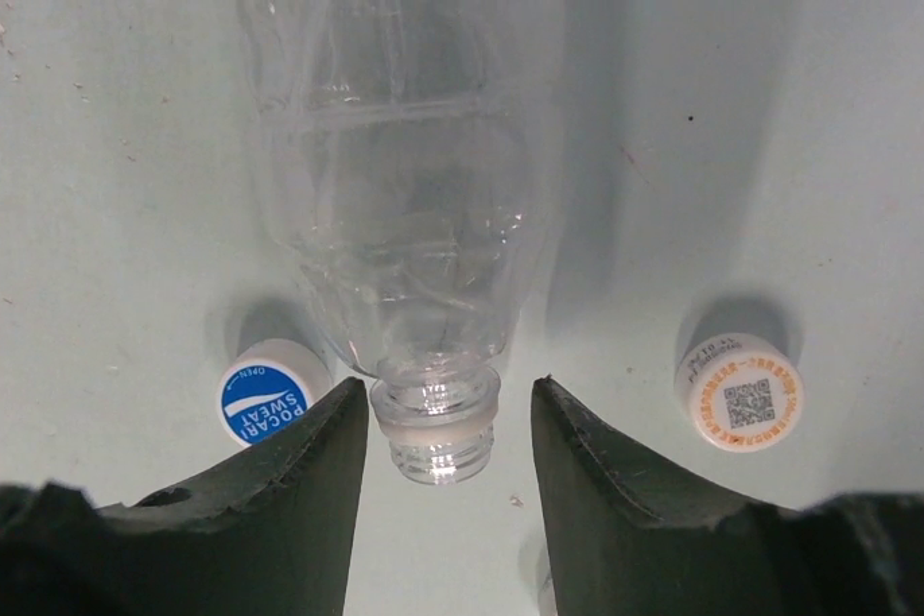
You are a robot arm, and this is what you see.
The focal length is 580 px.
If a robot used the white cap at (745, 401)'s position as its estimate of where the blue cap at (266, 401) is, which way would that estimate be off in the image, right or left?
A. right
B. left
A.

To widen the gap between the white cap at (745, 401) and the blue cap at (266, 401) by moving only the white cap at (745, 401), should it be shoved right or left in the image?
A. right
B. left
A.

